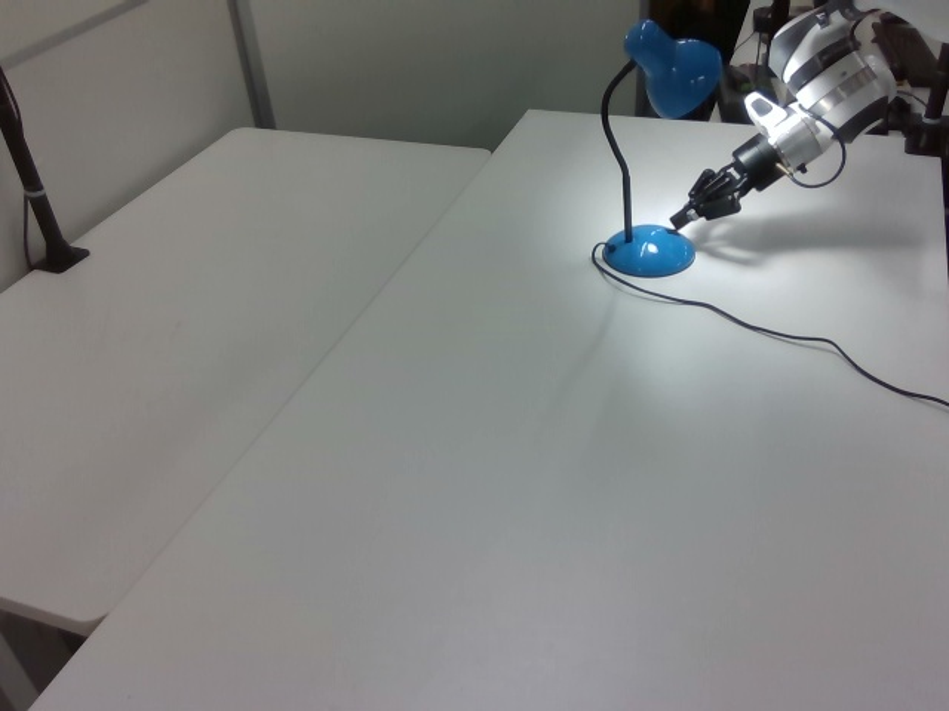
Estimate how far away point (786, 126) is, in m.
1.305
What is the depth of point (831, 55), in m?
1.191
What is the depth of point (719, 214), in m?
1.347
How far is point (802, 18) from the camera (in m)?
1.200
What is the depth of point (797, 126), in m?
1.298
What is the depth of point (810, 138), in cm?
129.7
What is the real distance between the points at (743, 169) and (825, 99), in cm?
15.8
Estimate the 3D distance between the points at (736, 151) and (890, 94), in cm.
21.8
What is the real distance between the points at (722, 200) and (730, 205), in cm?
1.3
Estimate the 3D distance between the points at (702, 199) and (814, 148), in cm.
17.2
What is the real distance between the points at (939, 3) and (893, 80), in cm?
26.7
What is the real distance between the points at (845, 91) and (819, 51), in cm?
6.3
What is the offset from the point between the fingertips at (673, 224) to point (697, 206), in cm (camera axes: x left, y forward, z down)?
-3.0, -2.9, -2.3
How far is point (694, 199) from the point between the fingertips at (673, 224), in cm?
4.9
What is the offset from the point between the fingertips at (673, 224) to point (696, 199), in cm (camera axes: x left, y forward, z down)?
-3.0, -1.6, -3.6
